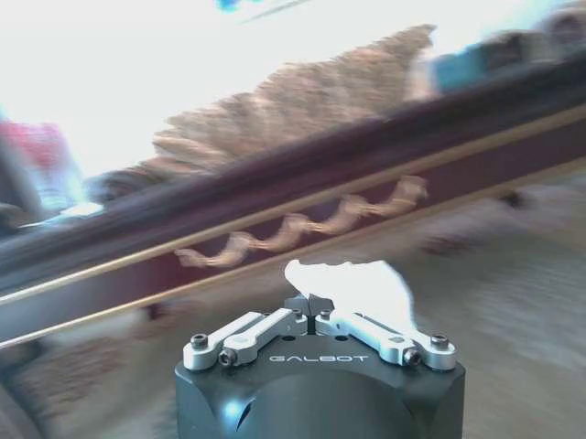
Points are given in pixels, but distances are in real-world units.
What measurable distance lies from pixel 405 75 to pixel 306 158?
5.595 feet

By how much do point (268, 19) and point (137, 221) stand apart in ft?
6.59

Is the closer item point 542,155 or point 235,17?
point 542,155

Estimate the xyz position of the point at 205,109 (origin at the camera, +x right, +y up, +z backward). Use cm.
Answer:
(-47.3, 64.8, -204.8)

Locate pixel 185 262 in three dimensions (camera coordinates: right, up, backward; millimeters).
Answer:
(-180, -72, -629)

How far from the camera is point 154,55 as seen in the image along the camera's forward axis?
2.12 metres

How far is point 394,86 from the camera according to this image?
1996 mm

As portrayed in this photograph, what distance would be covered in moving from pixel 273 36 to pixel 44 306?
2074 mm

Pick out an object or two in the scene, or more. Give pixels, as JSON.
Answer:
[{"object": "wad", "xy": [352, 288]}]

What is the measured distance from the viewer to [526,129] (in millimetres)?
583

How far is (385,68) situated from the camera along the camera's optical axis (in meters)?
1.99

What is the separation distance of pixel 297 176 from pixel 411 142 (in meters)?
0.20

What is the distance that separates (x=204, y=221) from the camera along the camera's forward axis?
60.9 centimetres

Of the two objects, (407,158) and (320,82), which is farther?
(320,82)

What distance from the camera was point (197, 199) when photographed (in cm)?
59.6

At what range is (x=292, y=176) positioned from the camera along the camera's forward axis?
0.59 metres

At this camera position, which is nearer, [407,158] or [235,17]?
[407,158]

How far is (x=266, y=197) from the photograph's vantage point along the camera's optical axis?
1.971ft
